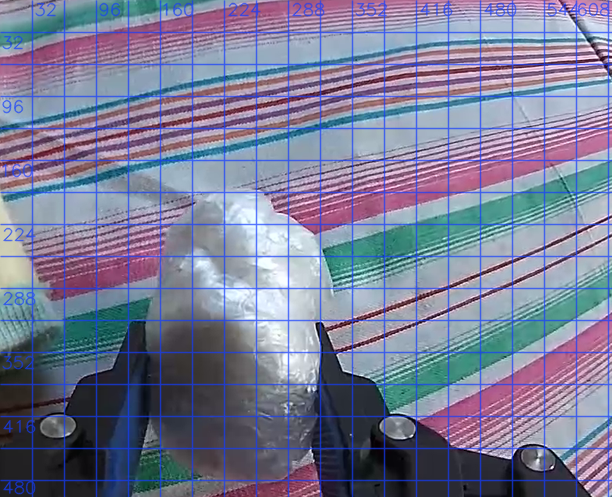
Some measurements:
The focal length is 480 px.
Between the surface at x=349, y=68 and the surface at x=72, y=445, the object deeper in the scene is the surface at x=349, y=68.
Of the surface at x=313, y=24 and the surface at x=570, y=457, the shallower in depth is the surface at x=570, y=457.
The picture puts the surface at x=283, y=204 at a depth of 16.4cm.
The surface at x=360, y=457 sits 7.9cm from the camera.
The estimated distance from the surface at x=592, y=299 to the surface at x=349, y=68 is 14.4cm.
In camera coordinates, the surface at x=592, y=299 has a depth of 17.8cm.
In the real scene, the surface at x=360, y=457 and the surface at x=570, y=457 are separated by 12.6cm, point to point.
